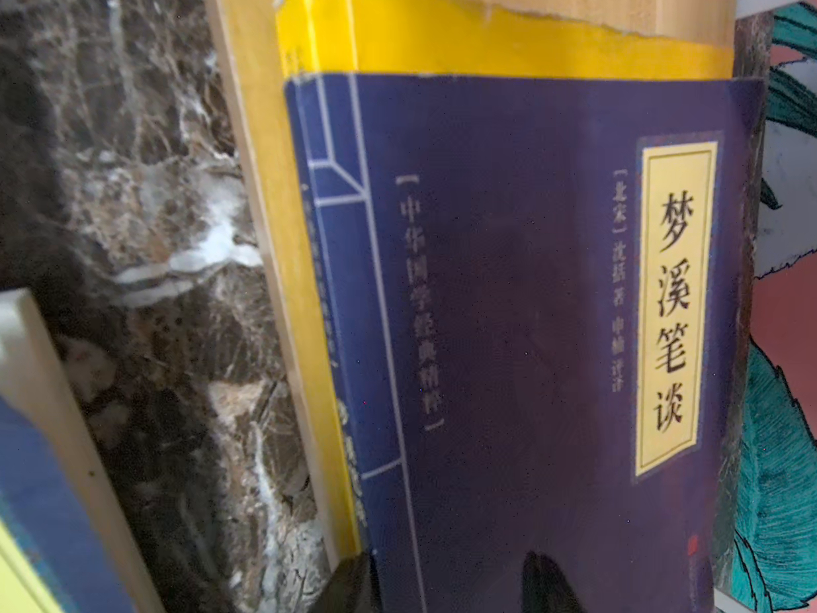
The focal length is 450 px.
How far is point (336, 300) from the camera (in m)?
0.080
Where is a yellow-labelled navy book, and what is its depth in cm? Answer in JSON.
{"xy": [522, 156], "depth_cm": 9.8}
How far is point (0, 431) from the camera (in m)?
0.069
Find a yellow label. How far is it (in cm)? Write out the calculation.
Pixel: (677, 173)
Edges: (670, 457), (679, 145)
Size in the image = √((679 − 670)² + (457 − 145)²) = 312 px
Real size ≈ 9.2 cm
Depth = focal length × real size ÷ size in the image = 450 × 9.2 ÷ 312 = 13.3 cm
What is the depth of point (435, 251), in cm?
8.9
